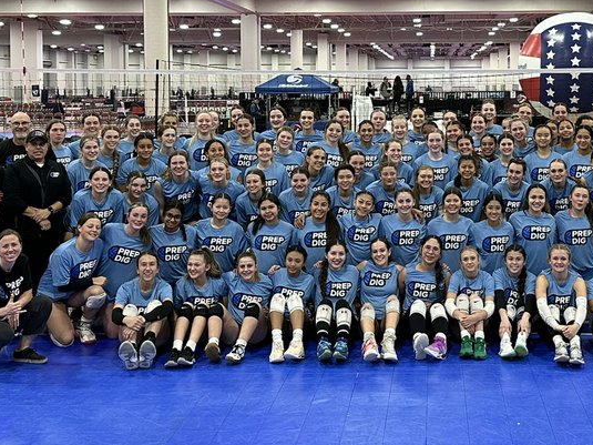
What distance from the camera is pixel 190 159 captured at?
914cm

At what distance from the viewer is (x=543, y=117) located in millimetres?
12045

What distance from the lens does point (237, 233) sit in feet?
25.4

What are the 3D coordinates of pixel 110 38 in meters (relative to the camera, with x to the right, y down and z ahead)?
(-9.78, -9.82, 43.01)

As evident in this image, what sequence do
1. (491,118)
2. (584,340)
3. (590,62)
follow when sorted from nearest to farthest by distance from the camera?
(584,340) → (491,118) → (590,62)

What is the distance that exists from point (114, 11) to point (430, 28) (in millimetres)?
18825

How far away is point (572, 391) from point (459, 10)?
84.5 feet

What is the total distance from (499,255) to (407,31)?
126 ft

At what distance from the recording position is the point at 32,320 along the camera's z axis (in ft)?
24.3

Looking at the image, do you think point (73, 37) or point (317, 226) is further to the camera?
point (73, 37)

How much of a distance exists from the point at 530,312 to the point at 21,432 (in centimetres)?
418

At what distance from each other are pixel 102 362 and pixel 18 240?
4.24ft

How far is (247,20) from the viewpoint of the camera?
28.8 meters

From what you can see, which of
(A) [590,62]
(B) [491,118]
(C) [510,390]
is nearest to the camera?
(C) [510,390]

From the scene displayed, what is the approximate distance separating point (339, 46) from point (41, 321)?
153ft

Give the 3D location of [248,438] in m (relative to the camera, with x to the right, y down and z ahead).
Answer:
(-0.29, 1.41, 5.60)

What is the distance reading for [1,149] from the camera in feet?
28.0

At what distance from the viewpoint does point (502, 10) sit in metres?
29.8

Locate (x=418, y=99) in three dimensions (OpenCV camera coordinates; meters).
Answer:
(2.97, -2.99, 19.10)

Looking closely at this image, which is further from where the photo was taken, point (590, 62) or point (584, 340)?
point (590, 62)

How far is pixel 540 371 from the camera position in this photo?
6.64 meters

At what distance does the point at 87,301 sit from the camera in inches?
311

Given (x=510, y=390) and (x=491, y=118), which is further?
(x=491, y=118)
